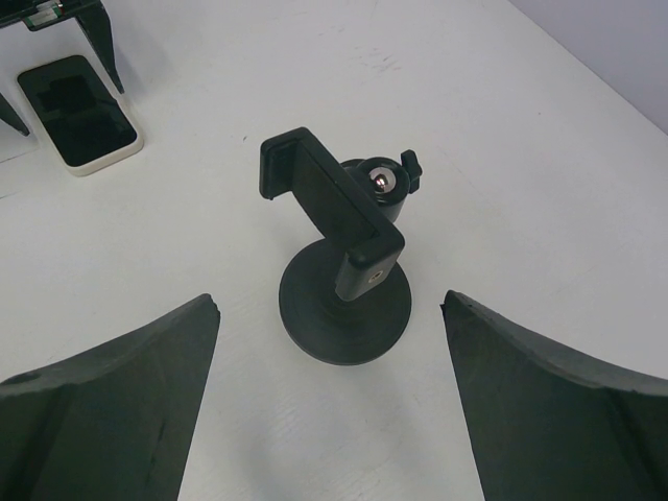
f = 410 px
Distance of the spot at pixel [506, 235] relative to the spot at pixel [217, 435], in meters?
0.31 m

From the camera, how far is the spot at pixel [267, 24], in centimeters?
50 cm

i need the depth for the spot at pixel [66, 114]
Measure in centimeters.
40 cm

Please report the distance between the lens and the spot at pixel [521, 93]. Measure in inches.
19 in

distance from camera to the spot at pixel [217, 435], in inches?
12 in

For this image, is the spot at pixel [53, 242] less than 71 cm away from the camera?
Yes

